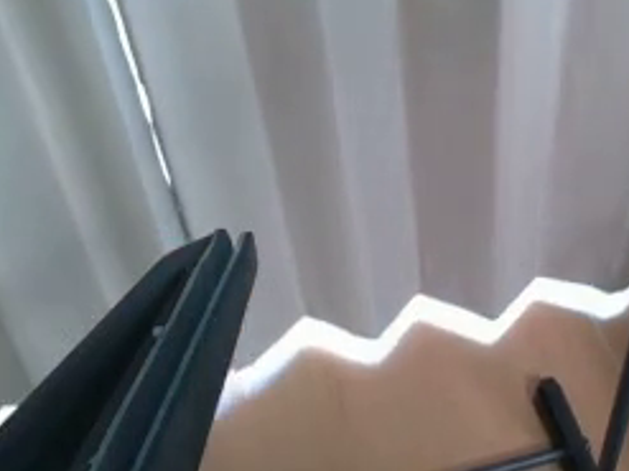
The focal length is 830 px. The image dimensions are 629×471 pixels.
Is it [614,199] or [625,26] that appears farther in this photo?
[614,199]

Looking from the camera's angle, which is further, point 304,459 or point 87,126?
point 304,459

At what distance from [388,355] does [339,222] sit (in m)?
0.278

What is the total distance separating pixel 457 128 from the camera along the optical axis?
3.566 feet

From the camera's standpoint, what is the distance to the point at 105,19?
0.869 metres

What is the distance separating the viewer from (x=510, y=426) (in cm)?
118.0

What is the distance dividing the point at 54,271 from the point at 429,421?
53.4 cm

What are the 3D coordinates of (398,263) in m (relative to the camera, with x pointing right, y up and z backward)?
(0.127, -0.040, -1.241)

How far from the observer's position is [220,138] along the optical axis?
1024 mm

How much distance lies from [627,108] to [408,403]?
53.0 centimetres

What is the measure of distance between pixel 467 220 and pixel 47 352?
581 millimetres

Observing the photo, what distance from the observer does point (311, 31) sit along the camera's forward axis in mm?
946

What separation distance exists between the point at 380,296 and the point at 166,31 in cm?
50.9

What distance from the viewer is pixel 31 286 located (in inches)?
43.27

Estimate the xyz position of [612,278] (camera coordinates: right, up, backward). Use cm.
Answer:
(49.0, -6.9, -132.3)

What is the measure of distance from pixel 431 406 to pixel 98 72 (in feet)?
2.117

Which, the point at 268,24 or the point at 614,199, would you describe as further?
the point at 614,199

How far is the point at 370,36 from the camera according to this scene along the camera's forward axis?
39.16 inches

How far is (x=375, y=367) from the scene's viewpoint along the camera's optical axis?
1.290 metres

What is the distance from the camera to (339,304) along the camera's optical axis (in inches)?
49.25

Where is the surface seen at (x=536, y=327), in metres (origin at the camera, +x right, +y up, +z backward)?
(0.355, -0.146, -1.307)
